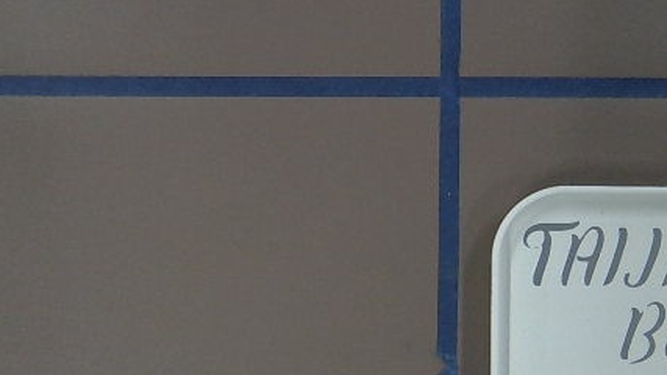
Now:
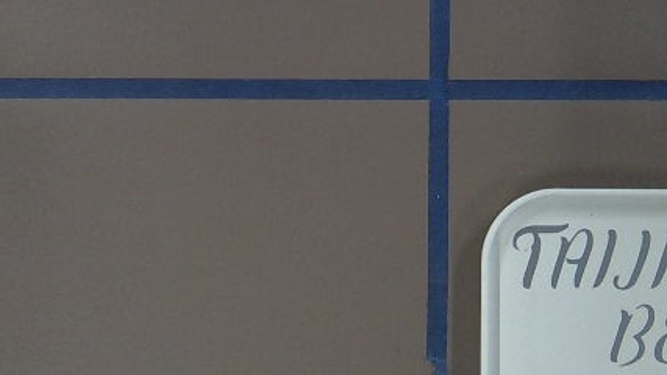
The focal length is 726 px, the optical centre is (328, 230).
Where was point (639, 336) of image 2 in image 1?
[650, 334]
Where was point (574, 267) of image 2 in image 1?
[584, 265]
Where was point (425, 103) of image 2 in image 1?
[436, 101]
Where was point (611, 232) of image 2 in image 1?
[622, 230]
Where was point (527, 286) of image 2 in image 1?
[537, 283]
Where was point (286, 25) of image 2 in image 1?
[298, 23]
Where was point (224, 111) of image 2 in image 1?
[235, 109]
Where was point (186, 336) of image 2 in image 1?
[198, 332]
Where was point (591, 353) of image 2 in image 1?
[601, 351]
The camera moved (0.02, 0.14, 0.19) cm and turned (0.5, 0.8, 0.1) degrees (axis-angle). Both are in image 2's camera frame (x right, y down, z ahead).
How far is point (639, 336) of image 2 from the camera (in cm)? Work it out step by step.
Match in image 1: (650, 334)
Lens distortion: small
With the camera's turn undone = (650, 334) rotated by (-0.5, -0.8, -0.1) degrees = (639, 339)
Disparity in y = 339 - 336 = 3 px, too small to triangulate
Depth: about 35.4 cm
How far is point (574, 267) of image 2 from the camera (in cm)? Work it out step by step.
Match in image 1: (584, 265)
Lens distortion: small
With the camera's turn undone = (584, 265) rotated by (-0.5, -0.8, -0.1) degrees = (573, 271)
Disparity in y = 271 - 267 = 4 px, too small to triangulate
Depth: about 35.3 cm
